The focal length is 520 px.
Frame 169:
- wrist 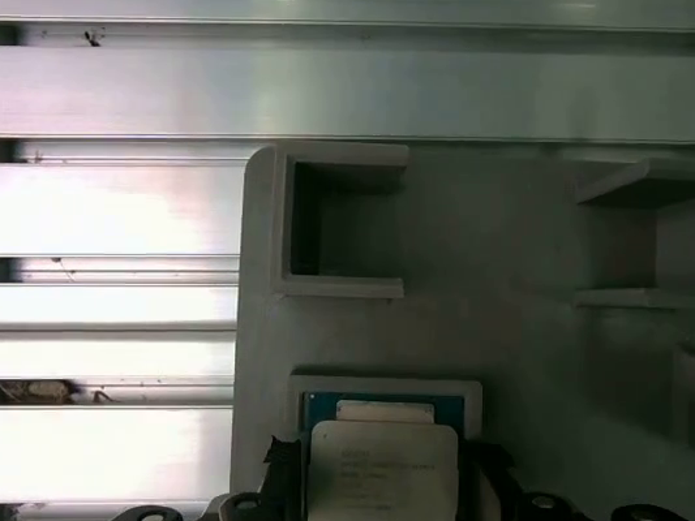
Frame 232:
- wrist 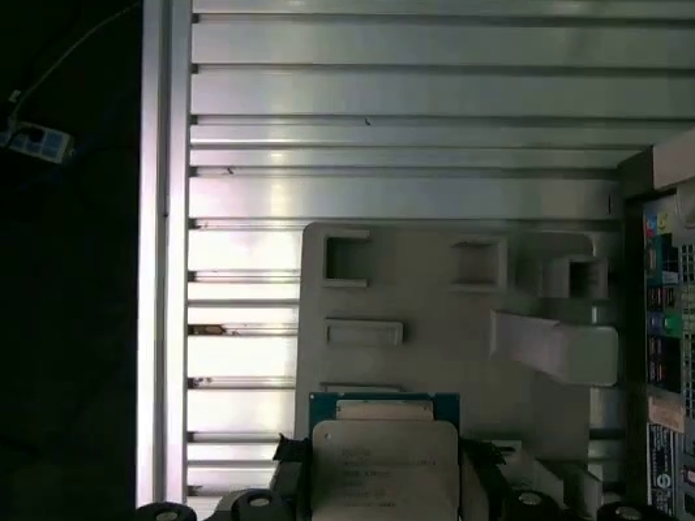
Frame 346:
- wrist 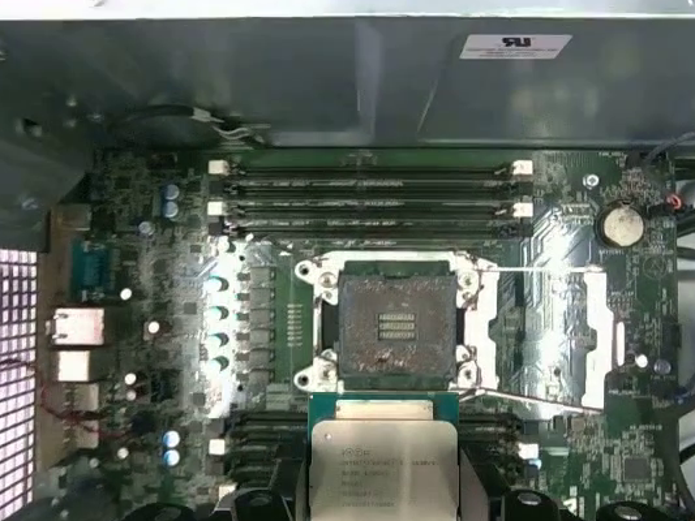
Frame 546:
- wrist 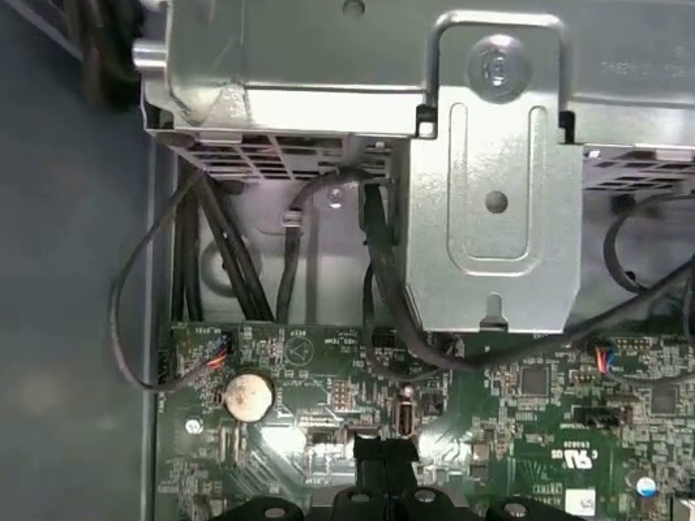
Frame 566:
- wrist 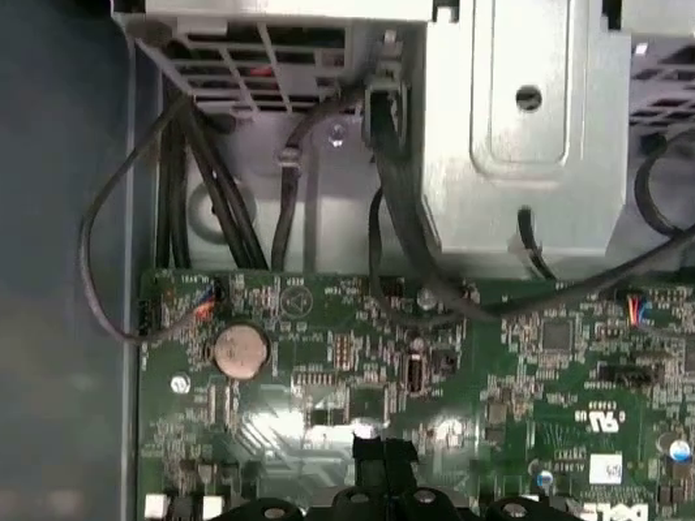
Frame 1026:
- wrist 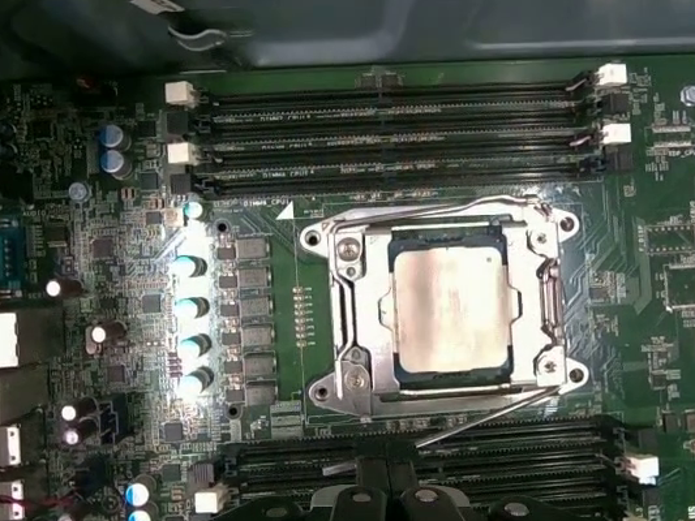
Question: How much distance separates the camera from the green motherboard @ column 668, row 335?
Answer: 195mm

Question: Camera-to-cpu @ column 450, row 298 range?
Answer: 184mm

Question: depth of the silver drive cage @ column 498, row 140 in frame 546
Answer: 142mm

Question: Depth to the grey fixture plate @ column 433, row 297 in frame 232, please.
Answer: 379mm

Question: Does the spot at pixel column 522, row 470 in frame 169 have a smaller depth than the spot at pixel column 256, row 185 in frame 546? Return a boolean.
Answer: True

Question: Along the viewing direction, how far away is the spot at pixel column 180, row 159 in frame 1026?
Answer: 171mm

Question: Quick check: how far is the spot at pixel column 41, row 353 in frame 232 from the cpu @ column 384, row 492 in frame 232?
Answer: 1251mm

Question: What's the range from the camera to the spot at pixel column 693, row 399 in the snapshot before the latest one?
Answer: 204mm

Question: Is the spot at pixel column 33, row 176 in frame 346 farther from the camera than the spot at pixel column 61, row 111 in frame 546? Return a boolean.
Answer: True

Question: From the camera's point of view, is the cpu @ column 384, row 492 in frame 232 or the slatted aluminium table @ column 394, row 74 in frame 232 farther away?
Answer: The slatted aluminium table

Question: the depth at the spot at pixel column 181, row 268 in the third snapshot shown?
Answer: 269mm

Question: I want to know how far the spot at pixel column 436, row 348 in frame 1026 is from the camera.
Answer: 184mm

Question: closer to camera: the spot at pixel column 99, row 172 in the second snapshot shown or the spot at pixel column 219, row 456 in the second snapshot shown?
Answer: The spot at pixel column 219, row 456 in the second snapshot shown

